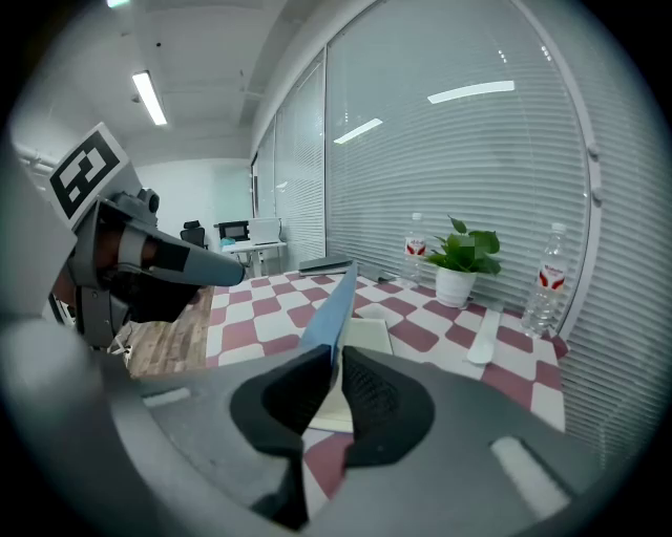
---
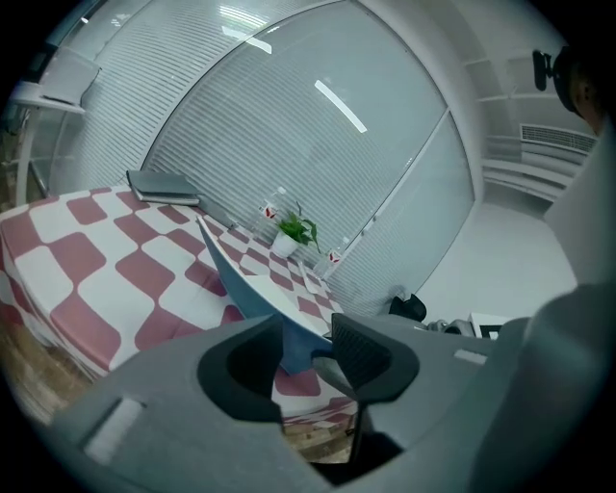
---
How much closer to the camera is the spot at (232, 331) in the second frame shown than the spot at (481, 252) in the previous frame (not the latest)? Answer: 22.7 cm
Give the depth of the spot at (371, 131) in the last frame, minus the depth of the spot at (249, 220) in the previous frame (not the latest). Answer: -78.0 cm
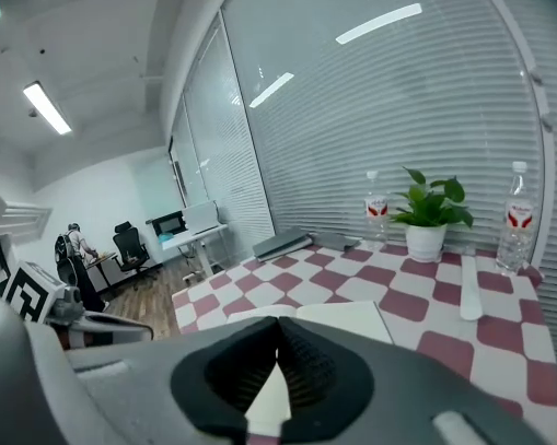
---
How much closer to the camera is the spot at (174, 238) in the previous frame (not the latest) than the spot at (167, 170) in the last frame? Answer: 287.0 cm
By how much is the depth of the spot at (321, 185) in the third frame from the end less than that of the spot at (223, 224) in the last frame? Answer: 73.7 cm
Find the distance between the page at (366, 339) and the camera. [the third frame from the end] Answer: About 25.5 cm
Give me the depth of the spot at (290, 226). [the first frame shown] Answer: About 145.8 cm
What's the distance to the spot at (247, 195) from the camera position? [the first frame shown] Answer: About 310.6 cm
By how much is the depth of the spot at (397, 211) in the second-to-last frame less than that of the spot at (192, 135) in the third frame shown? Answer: 82.4 cm
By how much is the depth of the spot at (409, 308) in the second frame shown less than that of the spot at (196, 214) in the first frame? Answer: 148.9 cm
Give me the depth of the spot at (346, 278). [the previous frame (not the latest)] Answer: About 90.1 cm
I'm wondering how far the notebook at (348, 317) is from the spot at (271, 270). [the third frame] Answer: About 28.6 cm
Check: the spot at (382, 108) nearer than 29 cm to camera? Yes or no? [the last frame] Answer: No
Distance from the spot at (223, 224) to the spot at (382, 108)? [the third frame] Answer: About 157.7 cm
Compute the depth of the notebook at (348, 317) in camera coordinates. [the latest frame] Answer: About 24.4 cm
